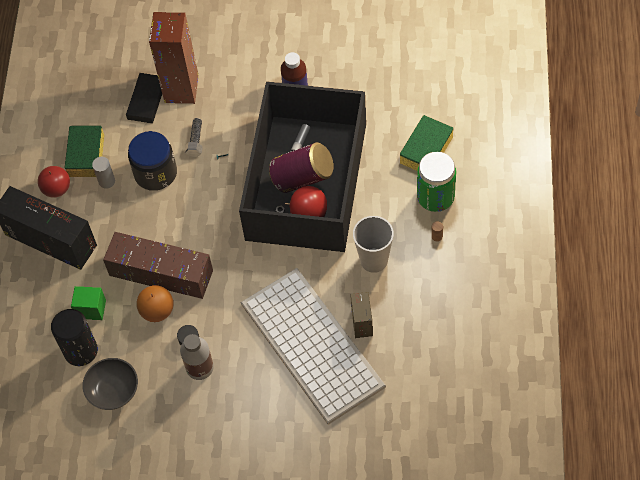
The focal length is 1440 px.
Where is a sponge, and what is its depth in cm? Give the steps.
Pixel: (425, 141)
Edges: (412, 168), (440, 122)
Size in pixels = sqrt((440 - 412)^2 + (168 - 122)^2) = 54 px
Physical size ≈ 11.3 cm
Distance from the camera = focal length * physical size / size in pixels = 1440 * 11.3 / 54 = 301.3 cm
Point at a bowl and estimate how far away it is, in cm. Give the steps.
Pixel: (110, 383)
Edges: (83, 384), (137, 384)
Size in pixels = 137 - 83 = 54 px
Physical size ≈ 10.1 cm
Distance from the camera = focal length * physical size / size in pixels = 1440 * 10.1 / 54 = 269.3 cm
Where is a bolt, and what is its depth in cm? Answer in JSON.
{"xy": [194, 139], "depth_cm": 294.2}
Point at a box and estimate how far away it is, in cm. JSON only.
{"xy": [174, 57], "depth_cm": 287.0}
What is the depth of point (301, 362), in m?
2.706
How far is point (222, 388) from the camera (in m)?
2.704
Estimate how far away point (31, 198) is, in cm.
280.4
